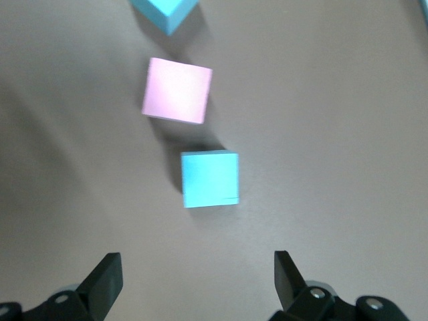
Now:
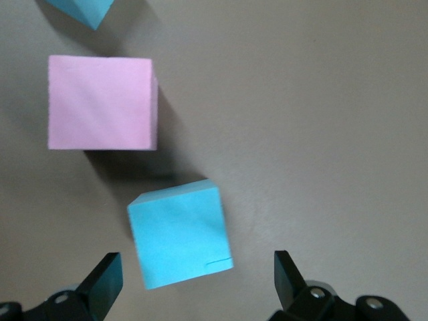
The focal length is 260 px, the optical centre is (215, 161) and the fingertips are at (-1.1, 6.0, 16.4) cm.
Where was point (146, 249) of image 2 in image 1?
[189, 183]
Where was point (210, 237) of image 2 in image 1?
[227, 183]
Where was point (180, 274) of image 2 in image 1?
[207, 201]
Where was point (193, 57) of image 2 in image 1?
[230, 65]
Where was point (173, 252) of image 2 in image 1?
[204, 188]
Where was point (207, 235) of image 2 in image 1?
[226, 182]
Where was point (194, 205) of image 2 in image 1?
[221, 162]
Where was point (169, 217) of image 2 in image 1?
[205, 167]
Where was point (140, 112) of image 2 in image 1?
[199, 100]
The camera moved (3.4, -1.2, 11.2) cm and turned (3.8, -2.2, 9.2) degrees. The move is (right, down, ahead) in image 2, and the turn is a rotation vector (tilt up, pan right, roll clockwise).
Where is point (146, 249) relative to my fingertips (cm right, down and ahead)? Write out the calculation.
In image 1: (189, 183)
Lens distortion: small
With the camera's turn undone = (189, 183) rotated by (-3.8, 2.2, -9.2) degrees = (204, 203)
Parallax in x = 204 − 146 = 58 px
Pixels from centre = 204 − 215 = -11 px
Depth = (focal length × move right − pixels from centre × move ahead) / parallax = (260 × 3.4 − (-11) × 11.2) / 58 = (884 − (-123.2)) / 58 = 1007.2 / 58 = 17.4 cm
Right of the camera = (x − centre x) × depth / focal length = (146 − 215) × 17.4 / 260 = -4.6 cm
Down from the camera = (y − centre y) × depth / focal length = (249 − 161) × 17.4 / 260 = 5.9 cm
From the fingertips = (right, down, depth) − fingertips = (-4.6, 5.9, 17.4) − (-1.1, 6.0, 16.4) = (-3.5, -0.1, 1.0) cm
Would the fingertips close on that exact spot? maybe
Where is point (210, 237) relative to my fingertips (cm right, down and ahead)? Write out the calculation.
In image 1: (227, 183)
Lens distortion: small
With the camera's turn undone = (227, 183) rotated by (-3.8, 2.2, -9.2) degrees = (242, 197)
Parallax in y = 197 − 237 = -40 px
Pixels from centre = 197 − 161 = 36 px
Depth = (focal length × move down − pixels from centre × move ahead) / parallax = (260 × (-1.2) − 36 × 11.2) / (-40) = (-312 − 403.2) / (-40) = -715.2 / (-40) = 17.9 cm
Right of the camera = (x − centre x) × depth / focal length = (210 − 215) × 17.9 / 260 = -0.3 cm
Down from the camera = (y − centre y) × depth / focal length = (237 − 161) × 17.9 / 260 = 5.2 cm
From the fingertips = (right, down, depth) − fingertips = (-0.3, 5.2, 17.9) − (-1.1, 6.0, 16.4) = (0.8, -0.8, 1.5) cm
Would the fingertips close on that exact spot? no
